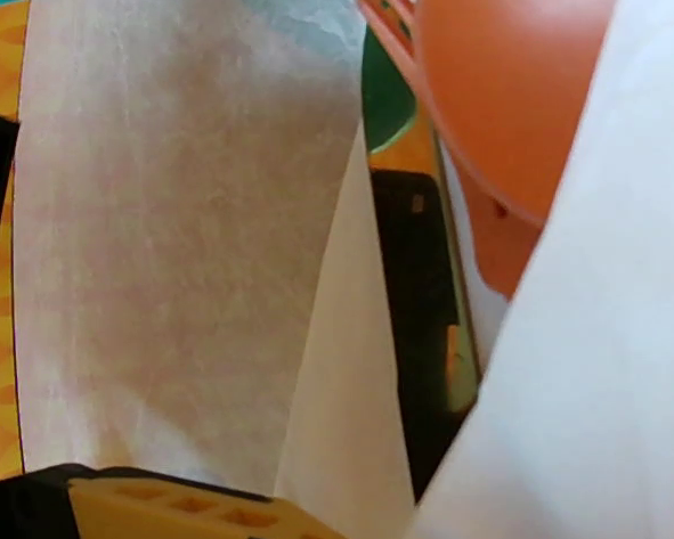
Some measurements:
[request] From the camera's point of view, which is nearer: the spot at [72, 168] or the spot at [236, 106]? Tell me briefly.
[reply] The spot at [236, 106] is nearer.
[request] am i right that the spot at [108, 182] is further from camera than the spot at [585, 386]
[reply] Yes
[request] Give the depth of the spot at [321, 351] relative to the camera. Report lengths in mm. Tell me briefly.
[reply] Its depth is about 147 millimetres.
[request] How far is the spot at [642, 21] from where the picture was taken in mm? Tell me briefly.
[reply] The depth is 68 millimetres.
